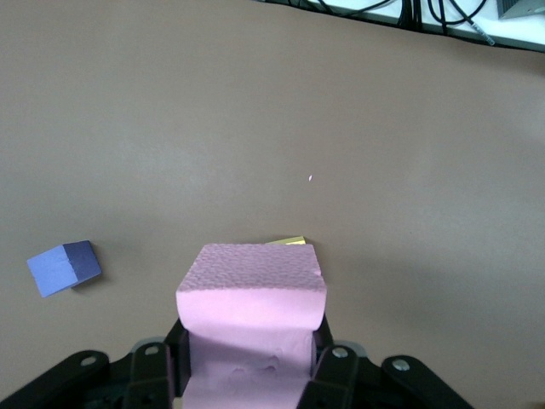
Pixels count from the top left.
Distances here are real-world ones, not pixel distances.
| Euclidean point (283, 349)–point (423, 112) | 480 millimetres. |
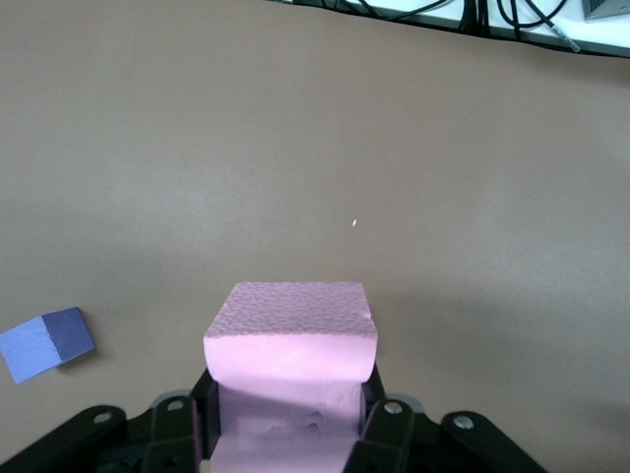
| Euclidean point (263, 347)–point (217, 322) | 21 millimetres. |
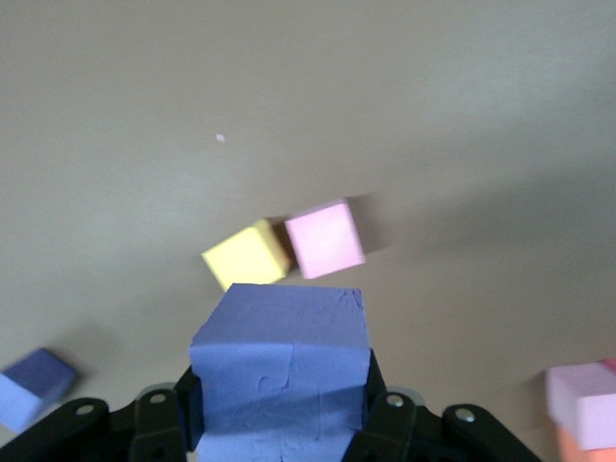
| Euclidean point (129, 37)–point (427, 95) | 333 millimetres. |
